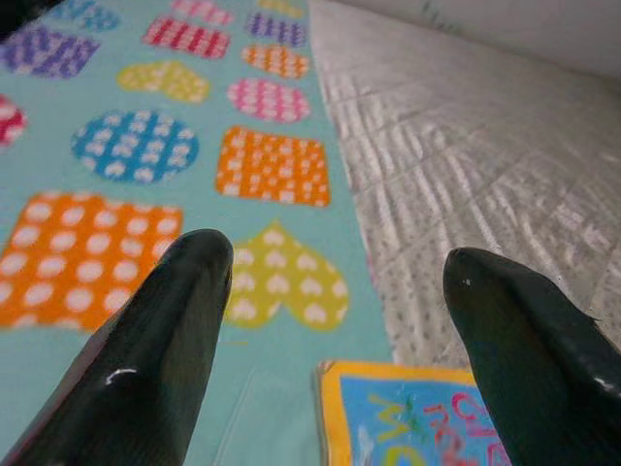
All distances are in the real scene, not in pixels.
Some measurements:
Query: Length of the straight line joining the spot at (138,259) and the spot at (372,389)?
Result: ~221mm.
Query: Length of the straight line joining the spot at (423,279) and the spot at (282,152)?
Result: ~238mm.
Query: Length of the straight line joining the spot at (342,61) and the spot at (496,344)?
Result: ~841mm.
Query: Please report the distance between the lens and the spot at (423,279).
Result: ~418mm.
Query: Please report the distance between the lens and the spot at (496,344).
Result: ~79mm.
Query: What's the distance from my viewpoint to the spot at (489,367)?
Result: ~83mm.
